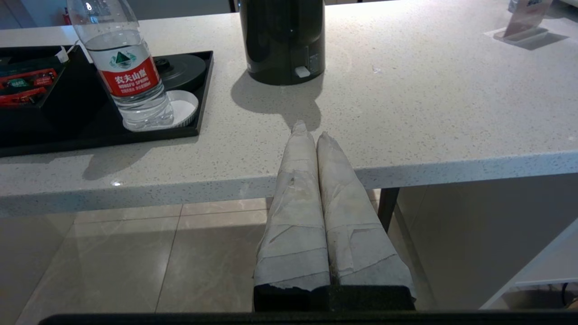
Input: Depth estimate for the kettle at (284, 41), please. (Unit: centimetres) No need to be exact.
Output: Approximately 39 centimetres
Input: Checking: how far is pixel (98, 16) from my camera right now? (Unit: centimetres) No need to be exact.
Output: Approximately 28 centimetres
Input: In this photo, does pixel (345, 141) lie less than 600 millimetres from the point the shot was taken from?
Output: Yes
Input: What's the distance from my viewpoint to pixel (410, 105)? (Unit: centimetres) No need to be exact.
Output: Approximately 36 centimetres
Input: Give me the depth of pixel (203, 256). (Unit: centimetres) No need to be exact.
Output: Approximately 120 centimetres
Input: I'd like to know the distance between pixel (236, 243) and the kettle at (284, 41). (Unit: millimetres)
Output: Approximately 1006 millimetres
